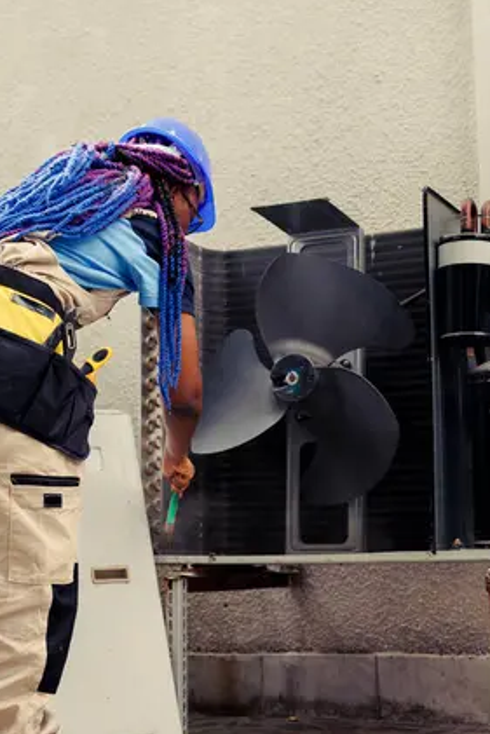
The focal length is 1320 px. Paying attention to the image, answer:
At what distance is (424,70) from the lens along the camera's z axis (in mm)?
5325

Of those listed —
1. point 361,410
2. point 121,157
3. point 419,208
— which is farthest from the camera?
point 419,208

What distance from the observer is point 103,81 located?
5.95 meters

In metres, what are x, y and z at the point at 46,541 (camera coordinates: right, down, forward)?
(-0.50, 0.44, 3.34)

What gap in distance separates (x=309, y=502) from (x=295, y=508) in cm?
6

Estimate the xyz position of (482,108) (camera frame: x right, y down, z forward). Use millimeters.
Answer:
(929, -1011, 5152)

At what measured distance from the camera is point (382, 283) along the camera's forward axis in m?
4.73

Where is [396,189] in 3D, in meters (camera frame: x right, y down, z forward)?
(0.61, -0.72, 5.33)

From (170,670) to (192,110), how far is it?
2.55 m

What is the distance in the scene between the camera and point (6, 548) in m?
3.30

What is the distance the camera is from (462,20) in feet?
17.3

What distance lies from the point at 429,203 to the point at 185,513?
4.69 feet

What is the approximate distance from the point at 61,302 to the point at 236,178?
2.35 meters

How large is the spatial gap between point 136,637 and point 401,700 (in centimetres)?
130

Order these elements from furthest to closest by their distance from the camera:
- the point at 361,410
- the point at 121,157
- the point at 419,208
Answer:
1. the point at 419,208
2. the point at 361,410
3. the point at 121,157

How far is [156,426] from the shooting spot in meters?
4.74

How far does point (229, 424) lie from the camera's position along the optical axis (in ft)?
15.1

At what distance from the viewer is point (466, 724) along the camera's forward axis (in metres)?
4.94

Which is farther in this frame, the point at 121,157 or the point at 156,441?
the point at 156,441

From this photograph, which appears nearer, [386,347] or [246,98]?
[386,347]

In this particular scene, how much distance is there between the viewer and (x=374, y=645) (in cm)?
521

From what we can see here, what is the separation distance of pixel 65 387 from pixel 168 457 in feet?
3.01

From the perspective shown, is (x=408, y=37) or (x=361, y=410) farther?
(x=408, y=37)
